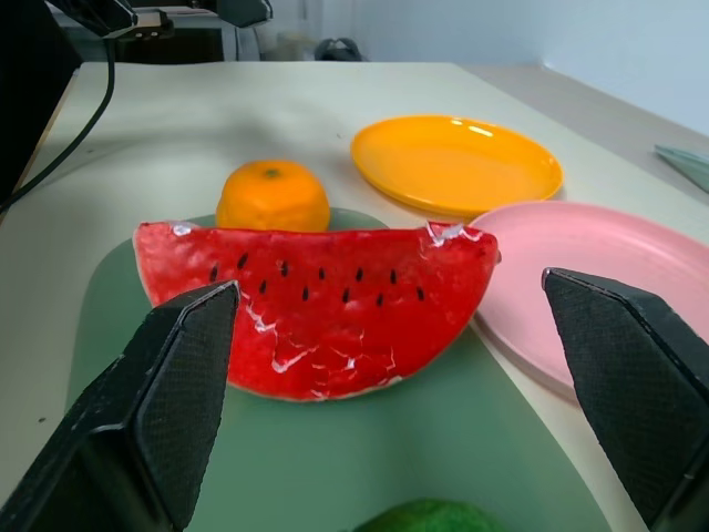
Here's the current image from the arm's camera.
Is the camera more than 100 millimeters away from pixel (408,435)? Yes
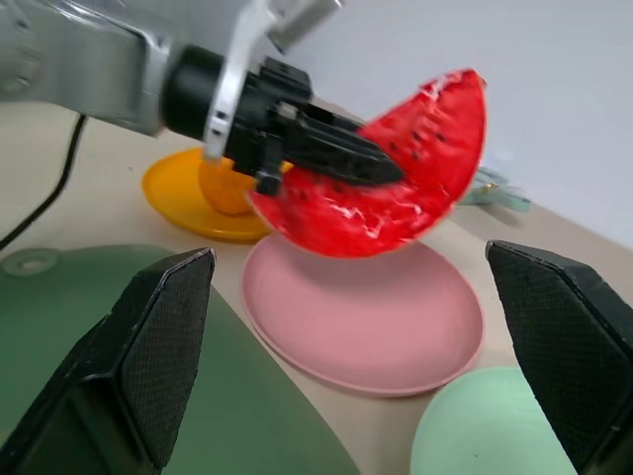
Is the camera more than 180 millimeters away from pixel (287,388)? Yes
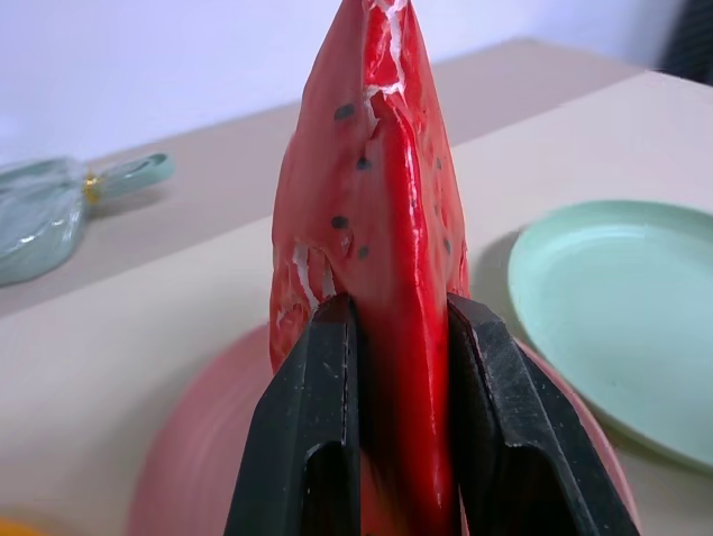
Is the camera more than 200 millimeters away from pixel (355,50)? No
